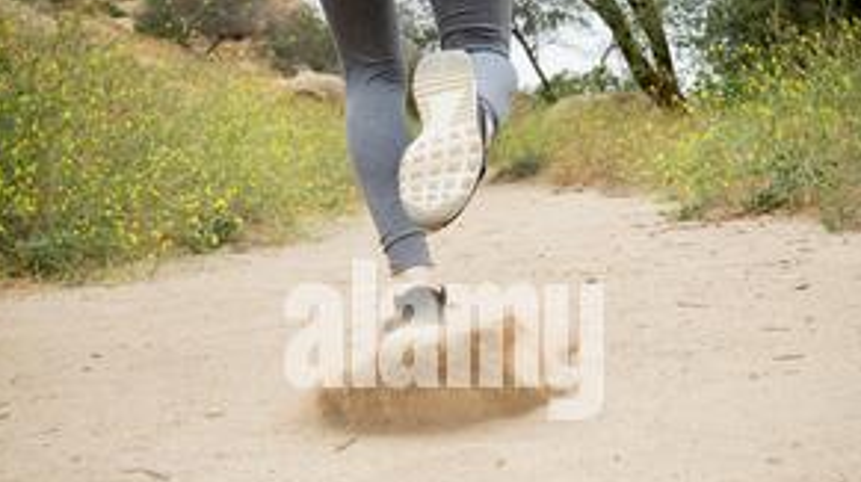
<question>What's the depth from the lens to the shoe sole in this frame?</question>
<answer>1.6 m</answer>
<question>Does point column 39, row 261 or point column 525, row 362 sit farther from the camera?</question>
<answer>Point column 39, row 261</answer>
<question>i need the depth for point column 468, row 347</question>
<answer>1.6 m</answer>
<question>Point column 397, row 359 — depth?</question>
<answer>1.6 m</answer>
